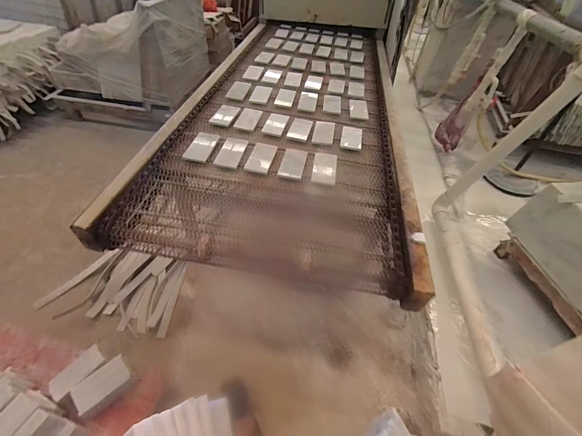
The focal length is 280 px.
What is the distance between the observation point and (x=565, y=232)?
1.266 meters

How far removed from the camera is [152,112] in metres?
2.003

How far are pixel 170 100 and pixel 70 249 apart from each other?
1.158 m

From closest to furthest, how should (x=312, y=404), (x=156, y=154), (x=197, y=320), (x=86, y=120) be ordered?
(x=156, y=154)
(x=312, y=404)
(x=197, y=320)
(x=86, y=120)

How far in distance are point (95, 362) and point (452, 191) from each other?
184.8 centimetres

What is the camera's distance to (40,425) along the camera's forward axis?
28.94 inches

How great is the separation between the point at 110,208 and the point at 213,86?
29.05 inches

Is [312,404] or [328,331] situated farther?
[328,331]

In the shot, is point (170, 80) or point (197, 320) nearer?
point (197, 320)

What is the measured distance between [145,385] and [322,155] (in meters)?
0.970

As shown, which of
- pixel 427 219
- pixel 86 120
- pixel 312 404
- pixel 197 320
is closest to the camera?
pixel 312 404

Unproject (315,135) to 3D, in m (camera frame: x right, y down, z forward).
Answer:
(0.091, -0.305, 1.022)

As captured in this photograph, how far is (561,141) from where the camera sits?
2.085m

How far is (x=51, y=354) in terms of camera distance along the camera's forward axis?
0.968 meters

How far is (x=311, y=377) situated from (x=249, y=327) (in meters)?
0.339

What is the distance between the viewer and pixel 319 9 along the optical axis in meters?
1.787

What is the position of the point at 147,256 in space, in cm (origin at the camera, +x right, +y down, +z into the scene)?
(-71.7, 19.4, 138.6)

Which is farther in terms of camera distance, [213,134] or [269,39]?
[269,39]

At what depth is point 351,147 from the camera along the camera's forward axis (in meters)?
1.003

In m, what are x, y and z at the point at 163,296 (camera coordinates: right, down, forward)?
(-0.608, 0.377, 1.324)

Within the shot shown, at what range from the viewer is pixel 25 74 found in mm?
1816

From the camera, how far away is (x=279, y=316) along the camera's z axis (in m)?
1.311

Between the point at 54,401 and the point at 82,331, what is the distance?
39.1 cm
